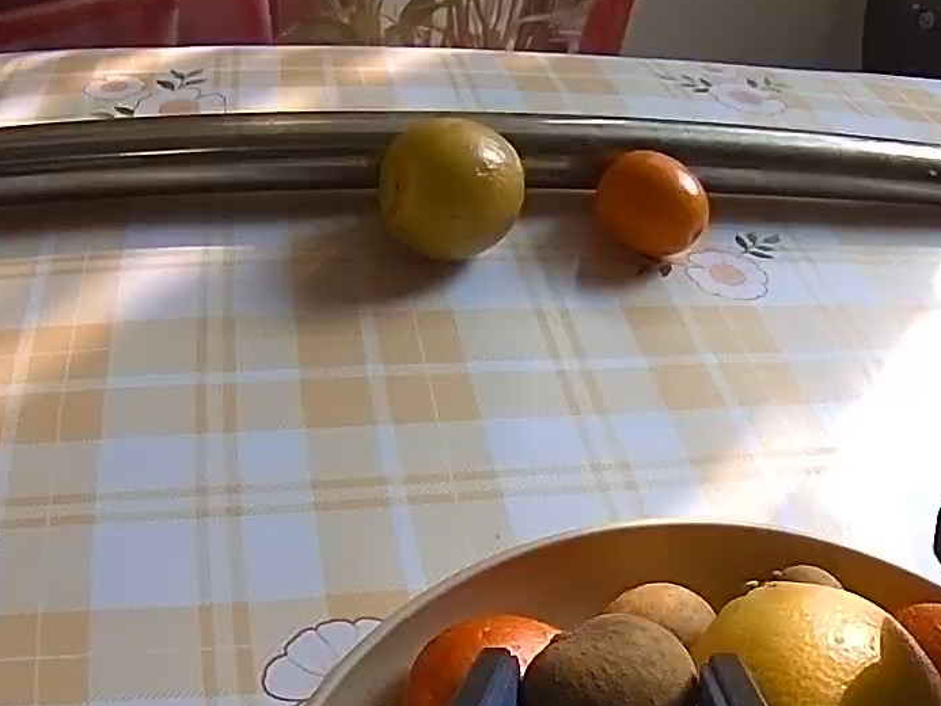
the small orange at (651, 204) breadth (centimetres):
4.1
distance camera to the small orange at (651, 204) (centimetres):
34.1
